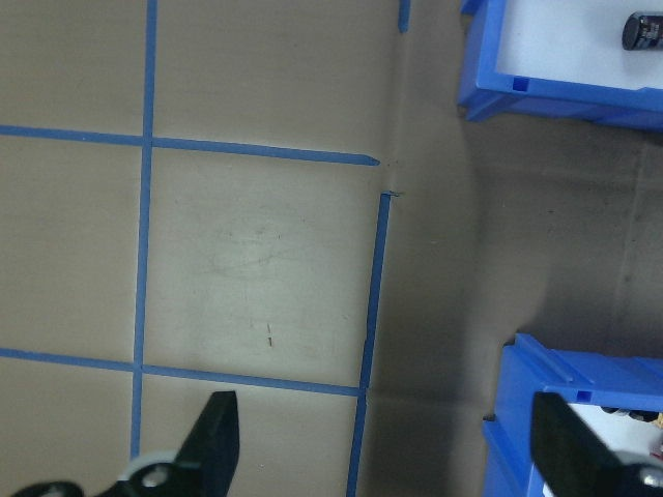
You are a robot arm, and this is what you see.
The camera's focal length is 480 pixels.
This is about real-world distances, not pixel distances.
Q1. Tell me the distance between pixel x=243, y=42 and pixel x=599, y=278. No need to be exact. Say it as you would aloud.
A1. Forty-one centimetres.

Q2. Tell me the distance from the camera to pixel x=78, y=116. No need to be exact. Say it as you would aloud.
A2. Forty-eight centimetres.

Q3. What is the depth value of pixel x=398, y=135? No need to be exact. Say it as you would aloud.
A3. Forty-six centimetres.

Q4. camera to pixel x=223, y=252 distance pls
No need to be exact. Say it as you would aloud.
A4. Forty-nine centimetres.

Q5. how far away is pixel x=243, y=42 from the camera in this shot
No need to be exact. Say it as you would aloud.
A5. Forty-six centimetres.

